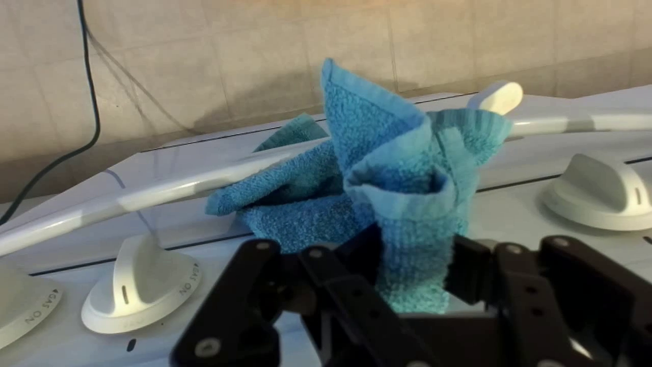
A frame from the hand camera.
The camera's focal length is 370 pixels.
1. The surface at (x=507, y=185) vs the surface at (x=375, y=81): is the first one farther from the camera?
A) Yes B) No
B) No
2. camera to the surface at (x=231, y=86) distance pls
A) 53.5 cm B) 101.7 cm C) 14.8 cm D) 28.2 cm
B) 101.7 cm
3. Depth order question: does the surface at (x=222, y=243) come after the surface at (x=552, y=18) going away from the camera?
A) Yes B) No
B) No
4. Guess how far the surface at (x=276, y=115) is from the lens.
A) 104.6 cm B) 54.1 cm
A) 104.6 cm
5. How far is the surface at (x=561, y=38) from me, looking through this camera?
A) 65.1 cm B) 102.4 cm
B) 102.4 cm
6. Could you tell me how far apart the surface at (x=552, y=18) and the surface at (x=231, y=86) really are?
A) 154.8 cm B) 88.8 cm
B) 88.8 cm
